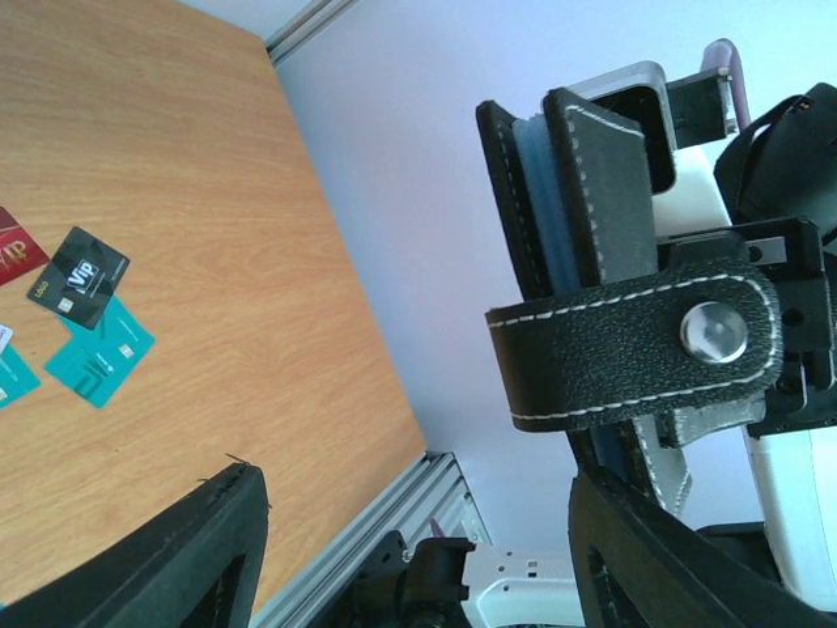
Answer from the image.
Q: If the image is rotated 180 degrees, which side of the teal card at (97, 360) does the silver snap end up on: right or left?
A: Left.
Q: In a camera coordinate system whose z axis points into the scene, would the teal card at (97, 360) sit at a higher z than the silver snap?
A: Yes.
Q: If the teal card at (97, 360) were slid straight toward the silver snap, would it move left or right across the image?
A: Right.
